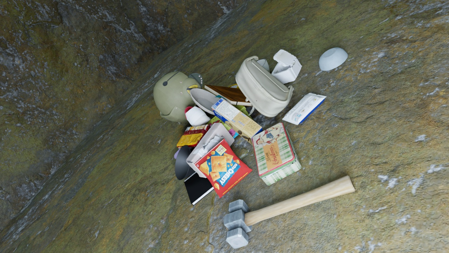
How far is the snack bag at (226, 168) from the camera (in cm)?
101.9
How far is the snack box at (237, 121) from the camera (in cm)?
112.2
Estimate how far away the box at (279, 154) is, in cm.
95.0
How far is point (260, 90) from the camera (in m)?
1.101
